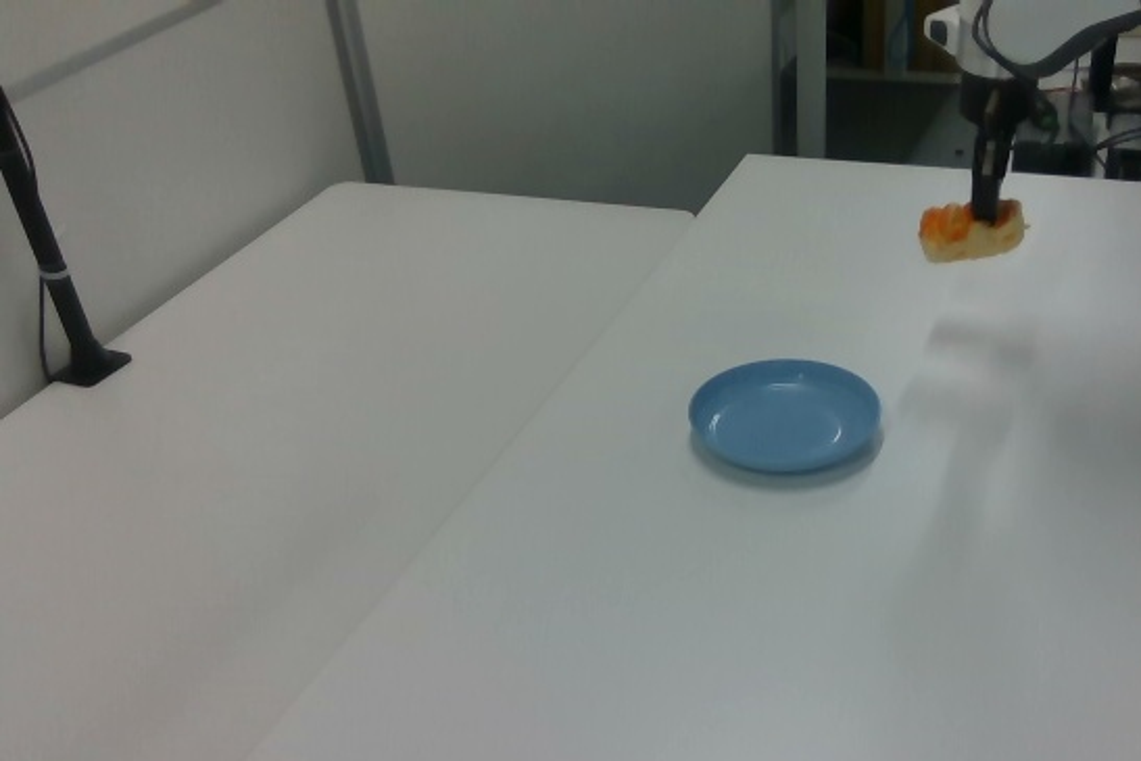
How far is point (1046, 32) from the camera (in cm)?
106.1
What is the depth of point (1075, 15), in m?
1.043
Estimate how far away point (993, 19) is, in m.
1.086
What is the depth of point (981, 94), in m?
1.249
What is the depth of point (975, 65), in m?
1.228
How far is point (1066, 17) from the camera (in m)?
1.047
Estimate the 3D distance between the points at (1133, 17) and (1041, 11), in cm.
7.5
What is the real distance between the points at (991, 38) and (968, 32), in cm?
12.4
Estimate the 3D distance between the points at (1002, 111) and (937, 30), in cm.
10.6
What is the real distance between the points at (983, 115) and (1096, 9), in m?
0.235
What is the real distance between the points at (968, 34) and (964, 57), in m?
0.025
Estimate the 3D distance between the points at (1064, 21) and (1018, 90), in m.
0.192
